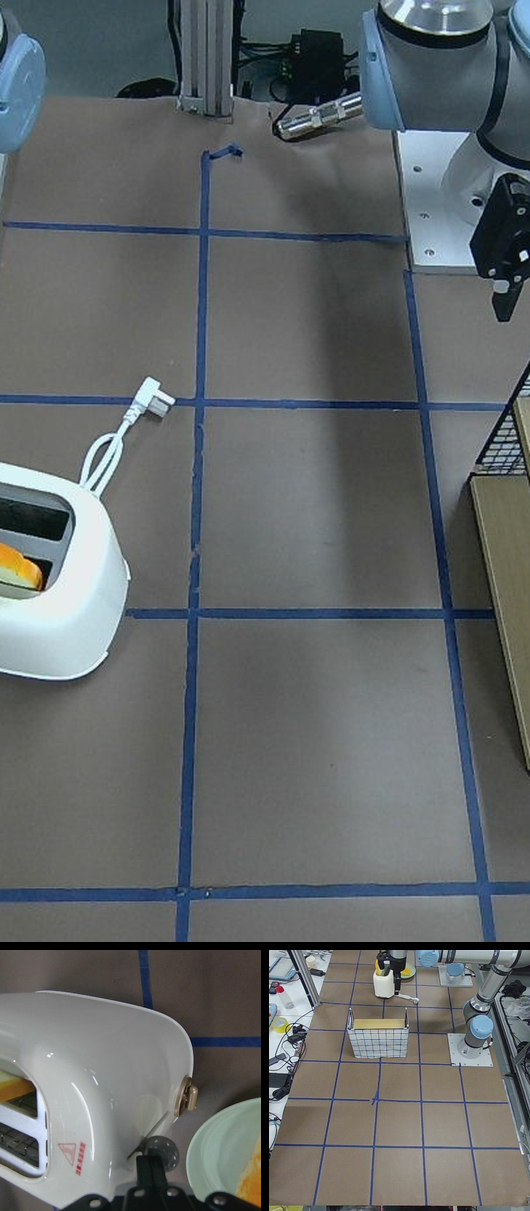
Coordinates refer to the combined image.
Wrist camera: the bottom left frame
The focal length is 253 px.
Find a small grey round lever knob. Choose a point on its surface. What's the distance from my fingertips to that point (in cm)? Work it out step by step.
Where the fingertips would meet: pixel (148, 1171), depth ≈ 16.0 cm
Small grey round lever knob: pixel (164, 1151), depth ≈ 15.2 cm
Forward = object depth - fingertip depth = 15.2 - 16.0 = -0.8 cm
Right of the fingertips ≈ 0.9 cm
Down from the fingertips ≈ -1.5 cm
Straight-line distance = √(forward² + right² + down²) = √((-0.8)² + 0.9² + (-1.5)²) = 1.9 cm
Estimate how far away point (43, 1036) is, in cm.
14.3
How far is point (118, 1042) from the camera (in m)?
0.161
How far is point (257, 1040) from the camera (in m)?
0.232
